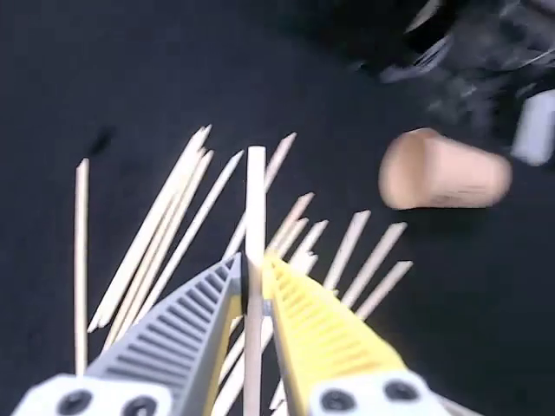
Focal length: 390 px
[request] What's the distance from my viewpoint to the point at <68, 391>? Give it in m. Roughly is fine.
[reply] I'd estimate 0.07 m.
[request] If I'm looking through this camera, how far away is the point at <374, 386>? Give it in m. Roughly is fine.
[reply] About 0.08 m from the camera.
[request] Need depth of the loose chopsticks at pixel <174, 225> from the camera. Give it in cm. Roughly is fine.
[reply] The loose chopsticks at pixel <174, 225> sits about 38 cm away.
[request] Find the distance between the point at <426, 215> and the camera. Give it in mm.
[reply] Around 408 mm.
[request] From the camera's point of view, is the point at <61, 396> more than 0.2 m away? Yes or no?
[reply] no
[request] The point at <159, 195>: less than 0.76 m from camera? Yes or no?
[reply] yes
